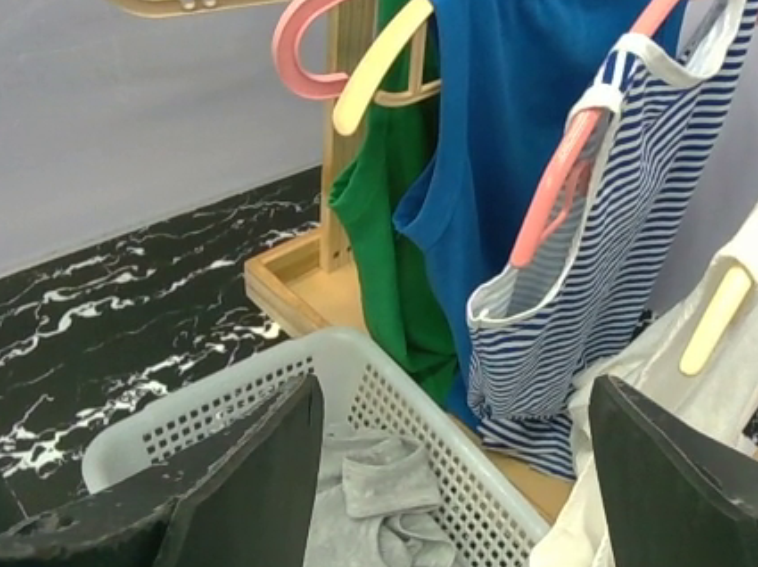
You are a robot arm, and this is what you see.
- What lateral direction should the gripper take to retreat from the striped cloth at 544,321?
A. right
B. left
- B
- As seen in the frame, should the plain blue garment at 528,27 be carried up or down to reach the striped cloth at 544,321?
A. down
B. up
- A
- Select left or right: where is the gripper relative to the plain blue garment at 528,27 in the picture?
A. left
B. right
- A
